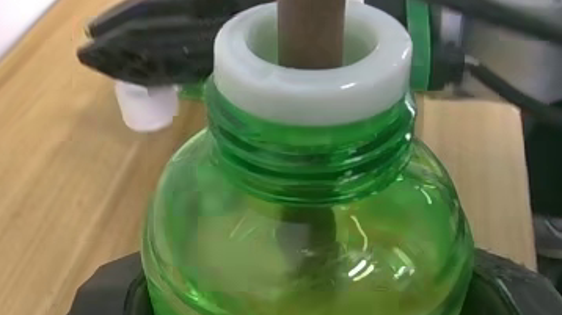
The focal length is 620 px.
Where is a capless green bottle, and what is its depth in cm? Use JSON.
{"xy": [303, 295], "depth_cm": 7.0}
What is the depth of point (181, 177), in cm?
7.6
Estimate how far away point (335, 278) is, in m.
0.070
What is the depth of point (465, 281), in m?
0.077
